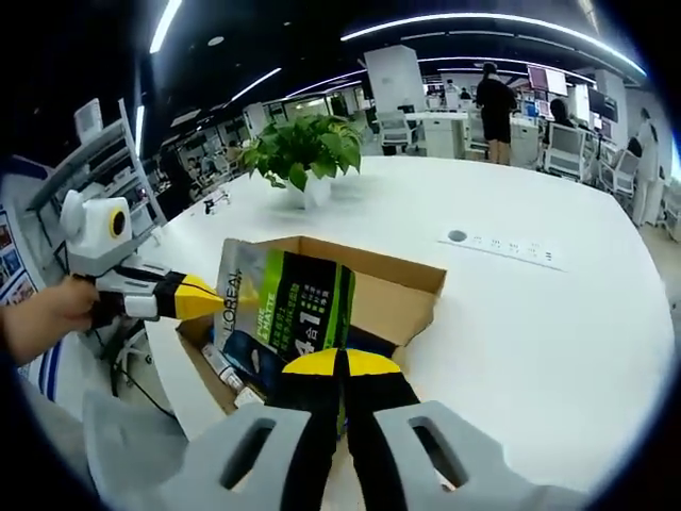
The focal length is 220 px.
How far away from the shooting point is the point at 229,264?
19.0 centimetres

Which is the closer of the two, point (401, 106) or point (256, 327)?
point (256, 327)

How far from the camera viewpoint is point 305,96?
509.4 centimetres

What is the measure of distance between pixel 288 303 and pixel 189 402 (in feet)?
1.024

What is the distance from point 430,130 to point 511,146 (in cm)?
112.1

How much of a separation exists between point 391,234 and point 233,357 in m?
0.398

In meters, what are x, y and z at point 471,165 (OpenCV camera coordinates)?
(0.522, -0.343, 0.739)

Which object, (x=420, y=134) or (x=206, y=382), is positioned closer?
(x=206, y=382)

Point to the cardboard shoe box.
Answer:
(411, 289)

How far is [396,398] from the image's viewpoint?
0.064m

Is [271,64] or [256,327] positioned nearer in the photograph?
[256,327]

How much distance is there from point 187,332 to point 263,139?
490 mm

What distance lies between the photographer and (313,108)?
5.267 metres

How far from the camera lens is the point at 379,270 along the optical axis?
0.363 m

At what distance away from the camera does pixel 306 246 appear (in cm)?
45.2

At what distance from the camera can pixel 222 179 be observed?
4849 millimetres

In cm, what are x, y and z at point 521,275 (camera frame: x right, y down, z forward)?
(31.8, 4.2, 29.8)

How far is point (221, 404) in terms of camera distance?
165mm
